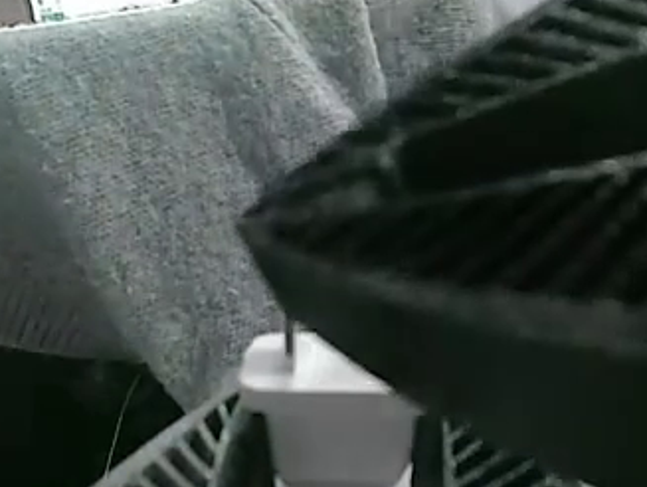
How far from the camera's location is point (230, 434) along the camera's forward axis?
0.110m

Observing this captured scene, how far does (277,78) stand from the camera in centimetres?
37.5

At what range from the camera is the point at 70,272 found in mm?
374

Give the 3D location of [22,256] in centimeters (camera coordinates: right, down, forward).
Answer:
(-12.4, 0.5, 37.2)

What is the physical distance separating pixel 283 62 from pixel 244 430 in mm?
283

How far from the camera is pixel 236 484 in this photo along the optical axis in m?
0.104

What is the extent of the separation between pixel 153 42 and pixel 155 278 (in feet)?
0.313

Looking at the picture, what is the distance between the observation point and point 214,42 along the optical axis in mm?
368

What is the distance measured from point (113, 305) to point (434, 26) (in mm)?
202

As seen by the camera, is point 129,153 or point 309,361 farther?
point 129,153

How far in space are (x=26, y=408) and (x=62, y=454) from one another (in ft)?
0.093

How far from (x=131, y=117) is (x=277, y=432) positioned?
0.263 m

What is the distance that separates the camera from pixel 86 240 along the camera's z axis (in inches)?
14.25

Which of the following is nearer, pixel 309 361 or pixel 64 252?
pixel 309 361

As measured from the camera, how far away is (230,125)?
1.218ft

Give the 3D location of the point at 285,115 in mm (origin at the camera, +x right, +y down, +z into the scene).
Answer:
(-16, -54, 376)

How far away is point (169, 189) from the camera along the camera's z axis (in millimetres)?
363

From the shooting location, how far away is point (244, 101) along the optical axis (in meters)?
0.372

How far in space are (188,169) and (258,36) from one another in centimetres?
6.3

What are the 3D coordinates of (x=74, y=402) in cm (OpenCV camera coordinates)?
(-12.3, 7.9, 44.7)

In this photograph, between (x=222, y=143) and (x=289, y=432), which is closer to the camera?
(x=289, y=432)
